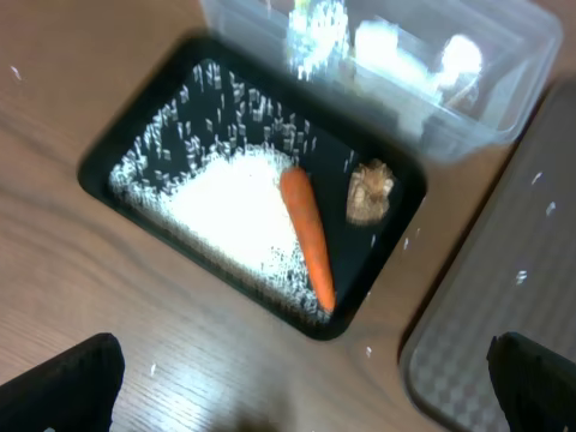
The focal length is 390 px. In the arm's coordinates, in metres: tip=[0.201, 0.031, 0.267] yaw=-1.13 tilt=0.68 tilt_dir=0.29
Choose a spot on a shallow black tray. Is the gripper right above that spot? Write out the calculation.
Shallow black tray: pixel (358, 259)
Spot straight below the gripper: (271, 314)
Error right in the picture ≈ 0.082 m
Error up in the picture ≈ 0.051 m
Picture right, in the arm's axes = (cos(yaw), sin(yaw)) = (cos(-1.13), sin(-1.13)) = (0.427, -0.904)
Picture up, in the arm's axes = (-sin(yaw), cos(yaw)) = (0.904, 0.427)
Move = error right × picture right + error up × picture up = 0.082 × (0.427, -0.904) + 0.051 × (0.904, 0.427) = (0.081, -0.052) m
Goal = tip + move = (0.201, 0.031) + (0.081, -0.052) = (0.282, -0.021) m
Distance to move = √(0.081² + (-0.052)²) = 0.096 m
Lined up (within 0.02 m)? 0.096 ≥ 0.02, so no
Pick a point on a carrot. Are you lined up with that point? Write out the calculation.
Carrot: pixel (297, 191)
Spot straight below the gripper: (271, 314)
Error right in the picture ≈ 0.019 m
Error up in the picture ≈ 0.110 m
Picture right, in the arm's axes = (cos(yaw), sin(yaw)) = (cos(-1.13), sin(-1.13)) = (0.427, -0.904)
Picture up, in the arm's axes = (-sin(yaw), cos(yaw)) = (0.904, 0.427)
Move = error right × picture right + error up × picture up = 0.019 × (0.427, -0.904) + 0.110 × (0.904, 0.427) = (0.108, 0.030) m
Goal = tip + move = (0.201, 0.031) + (0.108, 0.030) = (0.309, 0.061) m
Distance to move = √(0.108² + 0.030²) = 0.112 m
Lined up (within 0.02 m)? 0.112 ≥ 0.02, so no
